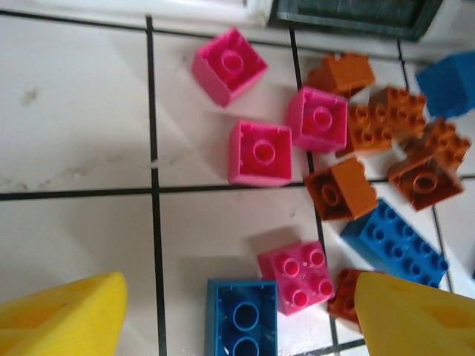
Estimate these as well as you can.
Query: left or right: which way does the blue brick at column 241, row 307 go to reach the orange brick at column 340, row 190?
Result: right
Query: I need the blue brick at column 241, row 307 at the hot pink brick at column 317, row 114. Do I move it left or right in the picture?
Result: right
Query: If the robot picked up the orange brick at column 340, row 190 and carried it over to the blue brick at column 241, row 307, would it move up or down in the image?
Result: down
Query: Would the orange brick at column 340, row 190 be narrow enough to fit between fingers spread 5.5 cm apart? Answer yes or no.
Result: Yes
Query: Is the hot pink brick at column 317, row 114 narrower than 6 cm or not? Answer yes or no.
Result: Yes
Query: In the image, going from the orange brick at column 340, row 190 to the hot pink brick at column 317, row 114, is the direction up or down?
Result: up
